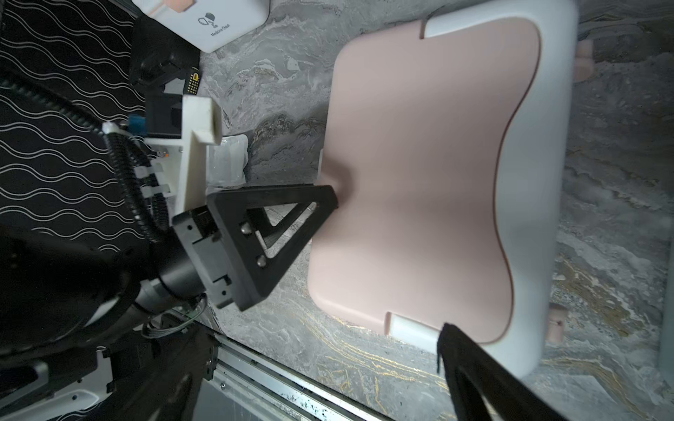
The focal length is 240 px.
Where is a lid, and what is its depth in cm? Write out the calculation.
Pixel: (418, 181)
Endpoints: (322, 162), (495, 180)
Apparent size = √((495 - 322)² + (180 - 162)²) = 174 px
Physical size ≈ 13.3 cm
Distance from the camera = focal length × physical size / apparent size = 240 × 13.3 / 174 = 18.3 cm
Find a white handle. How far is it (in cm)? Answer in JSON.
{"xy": [528, 181], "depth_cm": 14.6}
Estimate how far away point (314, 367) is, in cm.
35.4
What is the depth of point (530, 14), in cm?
14.6
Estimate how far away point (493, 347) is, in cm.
15.2
